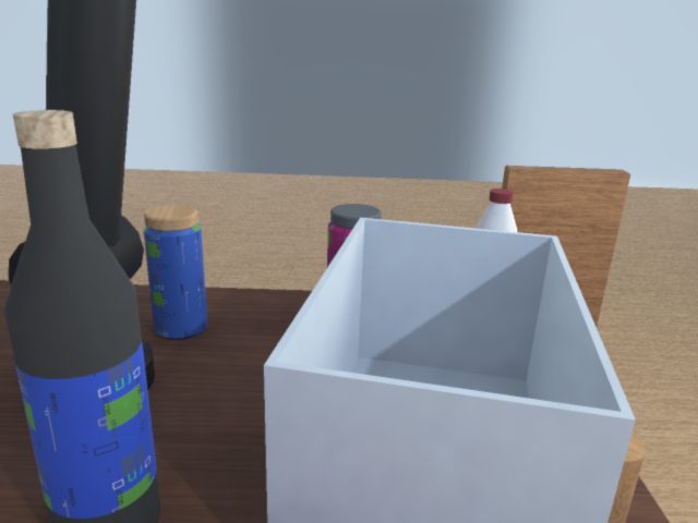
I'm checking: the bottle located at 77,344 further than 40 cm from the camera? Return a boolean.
false
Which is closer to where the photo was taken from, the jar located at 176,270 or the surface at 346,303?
the surface at 346,303
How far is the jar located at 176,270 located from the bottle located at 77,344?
31 cm
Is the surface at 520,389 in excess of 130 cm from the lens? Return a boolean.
false
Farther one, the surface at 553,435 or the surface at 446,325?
the surface at 446,325
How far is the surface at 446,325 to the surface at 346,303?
14 cm
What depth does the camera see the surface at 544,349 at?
53 cm
